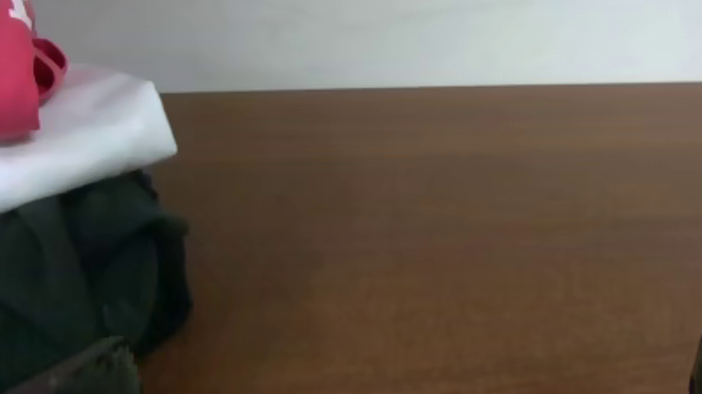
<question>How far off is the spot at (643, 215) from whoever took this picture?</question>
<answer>407 millimeters</answer>
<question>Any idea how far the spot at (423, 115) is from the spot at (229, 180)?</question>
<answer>201 millimeters</answer>
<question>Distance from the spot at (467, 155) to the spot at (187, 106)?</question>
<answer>290 millimeters</answer>
